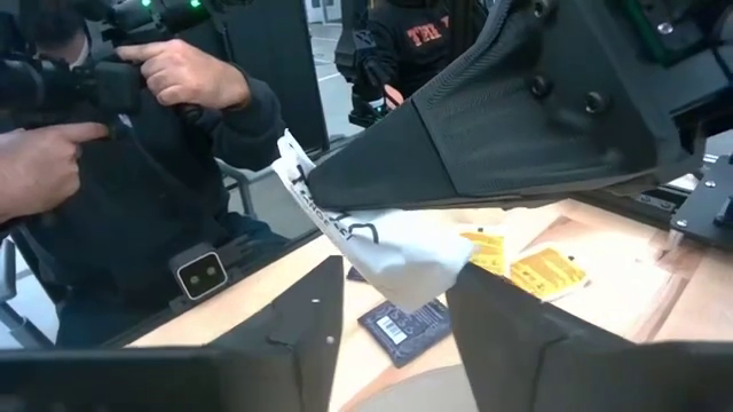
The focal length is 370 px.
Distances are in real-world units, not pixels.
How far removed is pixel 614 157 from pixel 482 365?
5.4cm

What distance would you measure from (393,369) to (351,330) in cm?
5.6

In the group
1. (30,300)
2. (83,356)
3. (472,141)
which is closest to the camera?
(83,356)

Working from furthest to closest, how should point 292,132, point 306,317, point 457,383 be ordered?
point 292,132, point 457,383, point 306,317

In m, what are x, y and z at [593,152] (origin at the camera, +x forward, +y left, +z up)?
(0.083, -0.052, 0.013)

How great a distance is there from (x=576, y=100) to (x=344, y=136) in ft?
9.041

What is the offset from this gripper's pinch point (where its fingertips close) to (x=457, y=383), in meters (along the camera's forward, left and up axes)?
(0.186, -0.065, -0.121)

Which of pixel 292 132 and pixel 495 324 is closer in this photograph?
pixel 495 324

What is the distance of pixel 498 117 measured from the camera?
93 mm

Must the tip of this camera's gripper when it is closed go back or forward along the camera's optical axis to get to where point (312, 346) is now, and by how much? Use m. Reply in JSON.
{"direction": "back", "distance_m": 0.046}

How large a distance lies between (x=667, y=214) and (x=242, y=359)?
0.523 meters

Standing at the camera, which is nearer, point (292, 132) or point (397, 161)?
point (397, 161)

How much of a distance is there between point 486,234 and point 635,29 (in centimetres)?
38.5

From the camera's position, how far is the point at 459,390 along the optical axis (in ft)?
0.953

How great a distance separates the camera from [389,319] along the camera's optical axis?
0.350m

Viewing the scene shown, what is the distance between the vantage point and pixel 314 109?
246.3 centimetres

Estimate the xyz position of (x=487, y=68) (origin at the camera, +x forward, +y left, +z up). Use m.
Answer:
(0.092, -0.031, 0.035)

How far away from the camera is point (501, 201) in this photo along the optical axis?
0.103 meters

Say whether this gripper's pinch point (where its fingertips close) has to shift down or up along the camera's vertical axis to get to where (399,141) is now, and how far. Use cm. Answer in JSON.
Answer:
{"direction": "up", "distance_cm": 3.6}

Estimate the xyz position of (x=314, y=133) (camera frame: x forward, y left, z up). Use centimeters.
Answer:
(255.1, 33.2, 51.6)

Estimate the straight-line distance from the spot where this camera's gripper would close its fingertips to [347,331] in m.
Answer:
0.262

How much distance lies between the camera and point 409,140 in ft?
0.313

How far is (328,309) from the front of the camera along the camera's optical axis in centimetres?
7.5

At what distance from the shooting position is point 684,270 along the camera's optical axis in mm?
368

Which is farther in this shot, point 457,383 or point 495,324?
point 457,383

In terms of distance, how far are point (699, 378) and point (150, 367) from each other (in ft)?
0.174

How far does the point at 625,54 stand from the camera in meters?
0.073
